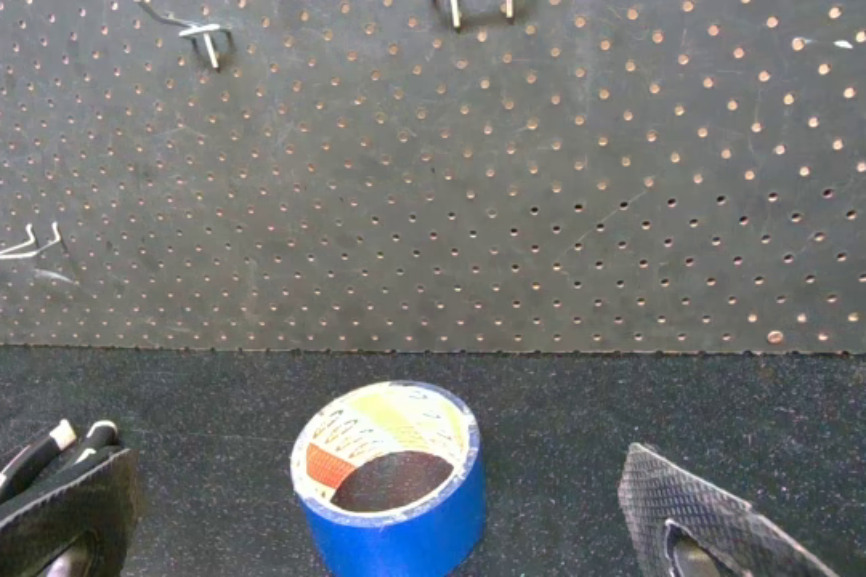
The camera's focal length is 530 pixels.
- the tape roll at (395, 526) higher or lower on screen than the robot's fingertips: lower
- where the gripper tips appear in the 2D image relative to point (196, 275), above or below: below
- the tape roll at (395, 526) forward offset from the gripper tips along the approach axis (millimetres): 70
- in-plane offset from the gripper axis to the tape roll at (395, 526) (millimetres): 4 to the right; 112 down
